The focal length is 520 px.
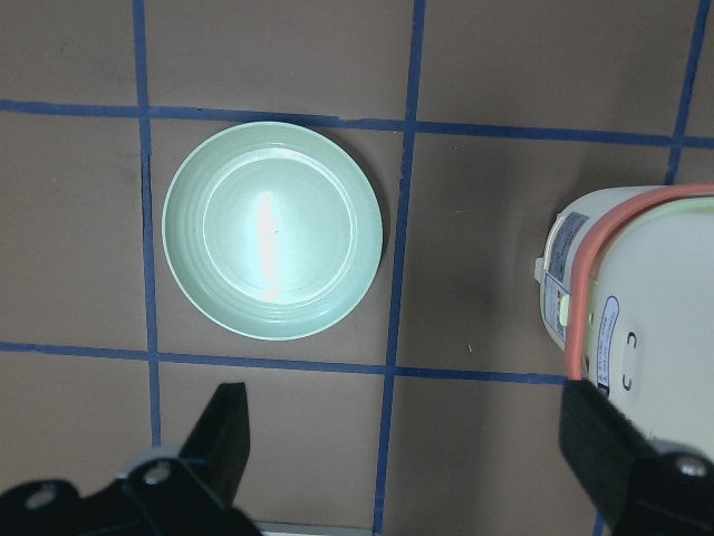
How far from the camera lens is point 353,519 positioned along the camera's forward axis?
541 millimetres

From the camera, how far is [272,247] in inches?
19.36

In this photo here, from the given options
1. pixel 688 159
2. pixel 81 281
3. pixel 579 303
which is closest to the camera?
pixel 579 303

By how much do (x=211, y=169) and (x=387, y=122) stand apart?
16.8 cm

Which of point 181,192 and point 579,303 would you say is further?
point 181,192

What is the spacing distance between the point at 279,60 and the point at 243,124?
2.61 inches

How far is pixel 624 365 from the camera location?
0.32 m

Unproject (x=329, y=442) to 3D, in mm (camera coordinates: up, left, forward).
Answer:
(-176, 31, 528)

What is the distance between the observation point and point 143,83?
1.547 ft

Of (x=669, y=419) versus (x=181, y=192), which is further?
(x=181, y=192)

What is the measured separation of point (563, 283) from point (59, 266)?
1.511 ft

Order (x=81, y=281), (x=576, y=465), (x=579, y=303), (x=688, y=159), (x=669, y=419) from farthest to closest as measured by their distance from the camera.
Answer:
(x=81, y=281)
(x=688, y=159)
(x=579, y=303)
(x=669, y=419)
(x=576, y=465)

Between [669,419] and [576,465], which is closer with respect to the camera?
[576,465]

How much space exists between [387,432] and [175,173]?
0.32 metres

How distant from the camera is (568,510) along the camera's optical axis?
21.04 inches

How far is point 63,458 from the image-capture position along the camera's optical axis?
0.54 metres

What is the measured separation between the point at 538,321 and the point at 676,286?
201mm

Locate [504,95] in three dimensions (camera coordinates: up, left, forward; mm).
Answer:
(158, -131, 467)

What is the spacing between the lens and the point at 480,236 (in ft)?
1.60

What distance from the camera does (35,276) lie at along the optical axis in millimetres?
505

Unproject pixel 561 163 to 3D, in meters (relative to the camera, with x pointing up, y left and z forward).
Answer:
(0.098, -0.186, 0.476)

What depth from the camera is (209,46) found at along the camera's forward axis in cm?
46.5

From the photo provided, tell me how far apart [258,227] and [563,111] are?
300 millimetres
